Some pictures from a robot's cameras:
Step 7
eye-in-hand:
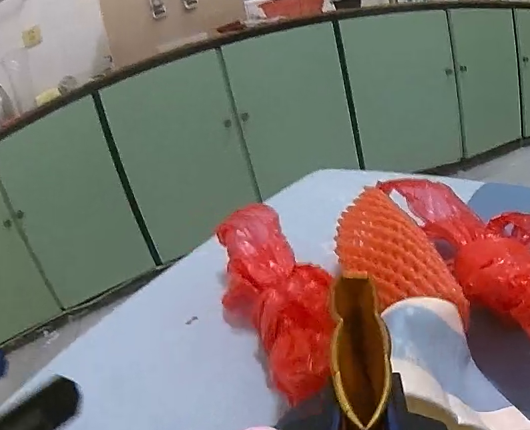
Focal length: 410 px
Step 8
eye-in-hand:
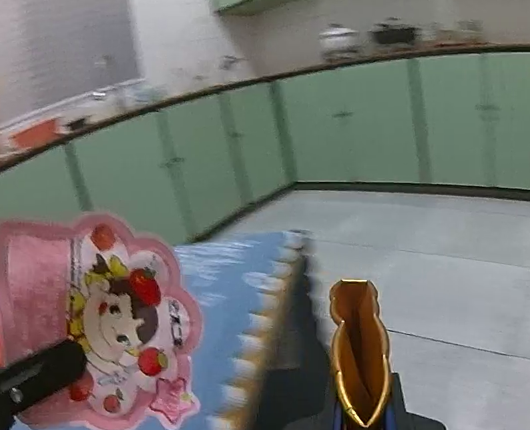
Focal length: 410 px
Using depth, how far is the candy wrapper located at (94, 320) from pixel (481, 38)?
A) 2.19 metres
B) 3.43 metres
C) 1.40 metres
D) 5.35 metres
A) 2.19 metres
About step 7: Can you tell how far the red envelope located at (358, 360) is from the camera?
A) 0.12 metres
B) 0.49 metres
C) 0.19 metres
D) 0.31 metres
A) 0.12 metres
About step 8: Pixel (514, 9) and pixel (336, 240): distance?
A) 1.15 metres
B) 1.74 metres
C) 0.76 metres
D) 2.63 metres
B) 1.74 metres
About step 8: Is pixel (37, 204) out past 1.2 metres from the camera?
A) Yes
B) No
A) Yes
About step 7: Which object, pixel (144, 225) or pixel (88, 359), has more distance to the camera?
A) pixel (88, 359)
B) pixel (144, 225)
B) pixel (144, 225)
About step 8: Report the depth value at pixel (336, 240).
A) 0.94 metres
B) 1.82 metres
B) 1.82 metres
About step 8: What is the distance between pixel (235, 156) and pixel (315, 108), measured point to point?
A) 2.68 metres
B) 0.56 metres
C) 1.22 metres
B) 0.56 metres
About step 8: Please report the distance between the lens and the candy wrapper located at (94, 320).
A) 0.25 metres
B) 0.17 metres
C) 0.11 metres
B) 0.17 metres
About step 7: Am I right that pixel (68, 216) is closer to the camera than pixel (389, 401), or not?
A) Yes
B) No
B) No
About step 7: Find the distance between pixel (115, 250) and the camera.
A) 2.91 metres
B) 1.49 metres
B) 1.49 metres
